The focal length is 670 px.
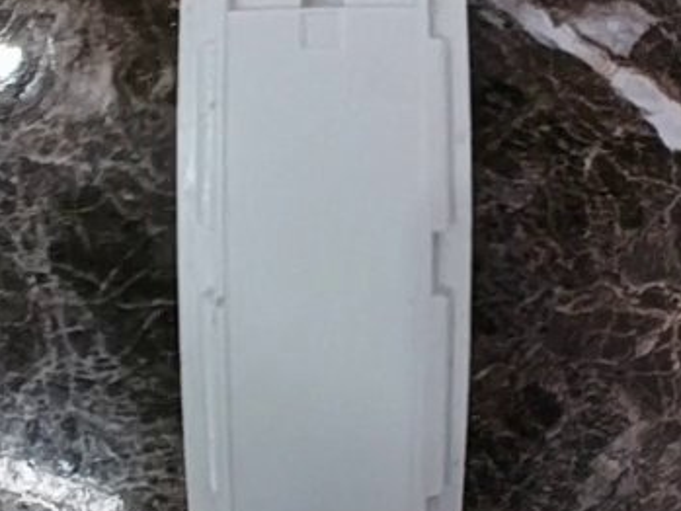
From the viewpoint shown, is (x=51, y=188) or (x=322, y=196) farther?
(x=51, y=188)

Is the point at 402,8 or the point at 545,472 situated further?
the point at 545,472

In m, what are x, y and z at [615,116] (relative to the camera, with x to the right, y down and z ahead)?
(0.040, -0.021, 0.091)

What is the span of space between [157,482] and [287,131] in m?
0.056

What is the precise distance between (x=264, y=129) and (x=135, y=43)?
3.3 cm

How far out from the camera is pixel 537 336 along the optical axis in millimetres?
93

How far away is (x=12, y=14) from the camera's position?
0.083 metres

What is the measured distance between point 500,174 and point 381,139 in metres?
0.032

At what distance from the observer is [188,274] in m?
0.065

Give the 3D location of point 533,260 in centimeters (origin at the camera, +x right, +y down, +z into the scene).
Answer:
(2.7, 0.0, 9.2)

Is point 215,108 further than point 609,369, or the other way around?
point 609,369

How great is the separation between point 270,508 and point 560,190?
0.058 meters

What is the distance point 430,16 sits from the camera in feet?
0.210

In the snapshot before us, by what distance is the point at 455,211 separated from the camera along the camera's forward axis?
0.066 meters

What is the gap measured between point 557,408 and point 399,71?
5.7 cm

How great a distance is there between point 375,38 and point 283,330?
0.030 meters

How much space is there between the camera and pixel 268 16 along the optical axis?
64mm

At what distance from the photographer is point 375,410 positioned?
66mm

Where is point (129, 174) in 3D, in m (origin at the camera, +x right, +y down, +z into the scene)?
(-0.028, -0.011, 0.087)

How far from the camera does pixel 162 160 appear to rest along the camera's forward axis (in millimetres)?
87

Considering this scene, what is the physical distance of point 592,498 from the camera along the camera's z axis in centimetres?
9.6
